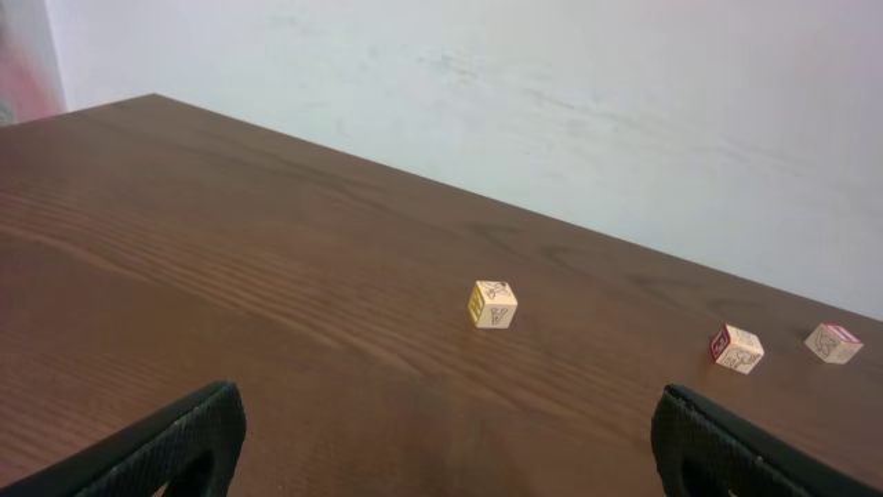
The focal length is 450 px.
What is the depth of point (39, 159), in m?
0.441
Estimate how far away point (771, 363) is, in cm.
45.1
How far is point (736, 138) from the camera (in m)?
0.564
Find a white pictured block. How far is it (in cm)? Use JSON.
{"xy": [832, 343], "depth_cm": 47.2}
